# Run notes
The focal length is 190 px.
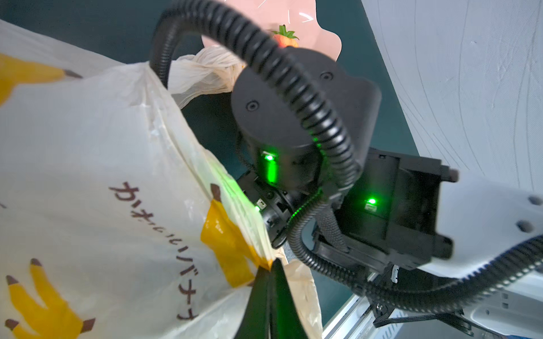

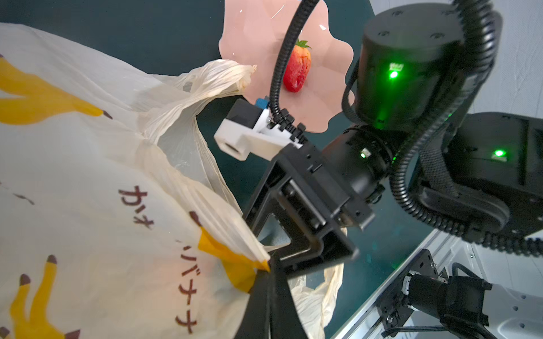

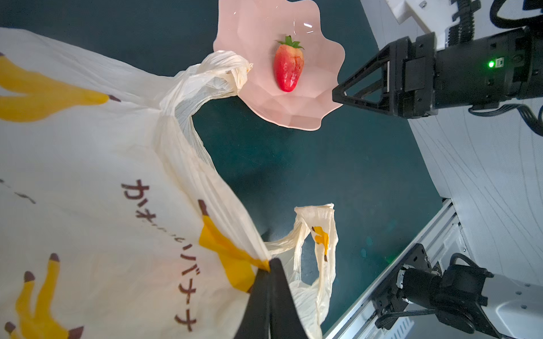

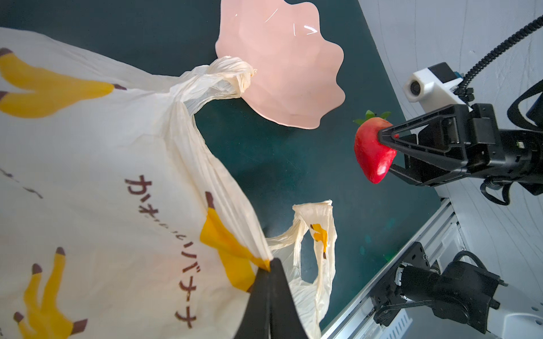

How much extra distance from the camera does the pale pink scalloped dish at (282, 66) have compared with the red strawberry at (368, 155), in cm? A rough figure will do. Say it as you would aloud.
fourteen centimetres
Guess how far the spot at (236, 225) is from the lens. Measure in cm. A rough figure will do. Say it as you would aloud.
nine centimetres
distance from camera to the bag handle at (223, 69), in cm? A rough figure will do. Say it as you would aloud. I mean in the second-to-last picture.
twenty centimetres
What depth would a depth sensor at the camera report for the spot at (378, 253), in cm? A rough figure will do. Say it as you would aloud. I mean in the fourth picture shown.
forty-two centimetres
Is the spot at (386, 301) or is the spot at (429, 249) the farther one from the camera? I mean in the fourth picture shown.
the spot at (429, 249)
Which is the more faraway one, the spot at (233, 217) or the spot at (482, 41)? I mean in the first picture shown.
the spot at (482, 41)
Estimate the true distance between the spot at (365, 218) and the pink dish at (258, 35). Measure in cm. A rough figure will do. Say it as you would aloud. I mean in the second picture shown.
thirty-three centimetres
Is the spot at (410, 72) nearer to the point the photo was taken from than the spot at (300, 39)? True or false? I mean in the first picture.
false
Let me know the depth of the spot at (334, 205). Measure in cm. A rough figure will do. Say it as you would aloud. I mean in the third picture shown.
thirty-eight centimetres
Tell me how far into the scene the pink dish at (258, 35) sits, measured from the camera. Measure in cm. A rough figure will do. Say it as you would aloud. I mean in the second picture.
thirty-two centimetres
